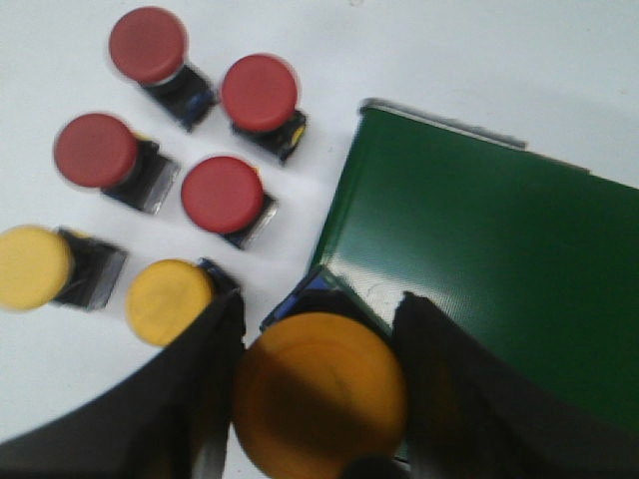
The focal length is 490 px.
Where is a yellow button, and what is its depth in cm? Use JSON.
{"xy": [319, 391], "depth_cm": 10.3}
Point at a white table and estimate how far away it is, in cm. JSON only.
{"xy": [519, 70], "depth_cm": 31.5}
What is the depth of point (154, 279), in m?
0.22
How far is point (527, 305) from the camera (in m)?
0.22
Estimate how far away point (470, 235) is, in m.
0.23
